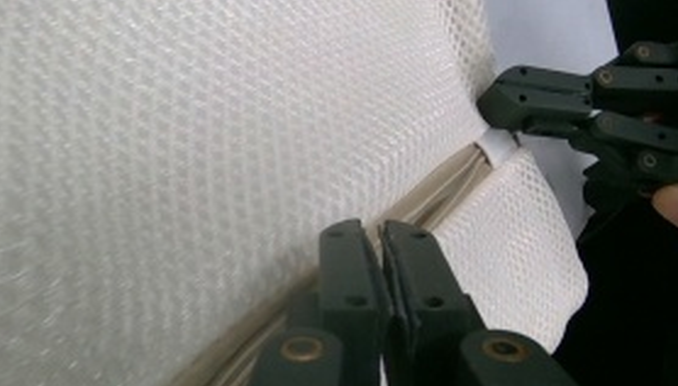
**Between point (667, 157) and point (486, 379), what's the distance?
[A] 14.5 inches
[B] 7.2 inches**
[B]

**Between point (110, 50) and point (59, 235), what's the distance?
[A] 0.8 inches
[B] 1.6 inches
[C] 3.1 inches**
[B]

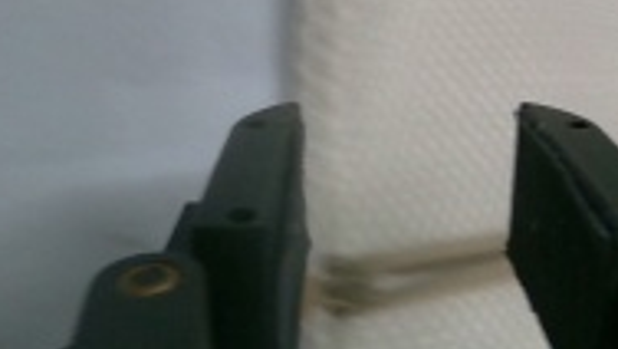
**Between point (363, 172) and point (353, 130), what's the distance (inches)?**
0.4 inches.

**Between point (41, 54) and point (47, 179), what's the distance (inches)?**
0.8 inches.

